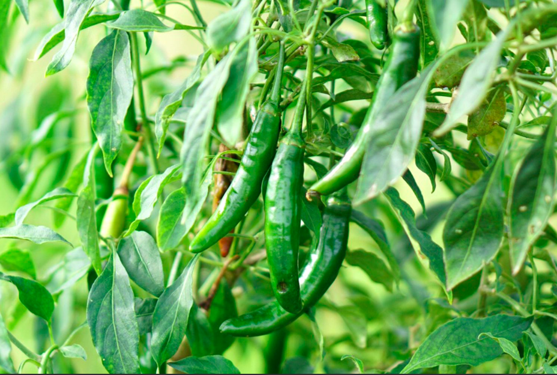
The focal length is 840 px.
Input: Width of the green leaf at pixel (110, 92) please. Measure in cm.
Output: 2.5 cm
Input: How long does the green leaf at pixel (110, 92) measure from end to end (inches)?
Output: 3.1 in
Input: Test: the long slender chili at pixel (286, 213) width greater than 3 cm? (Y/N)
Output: N
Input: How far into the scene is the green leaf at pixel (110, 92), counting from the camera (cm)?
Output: 45.5 cm
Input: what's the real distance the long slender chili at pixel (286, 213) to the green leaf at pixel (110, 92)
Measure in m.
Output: 0.129 m
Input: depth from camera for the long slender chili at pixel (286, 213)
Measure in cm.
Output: 39.6 cm
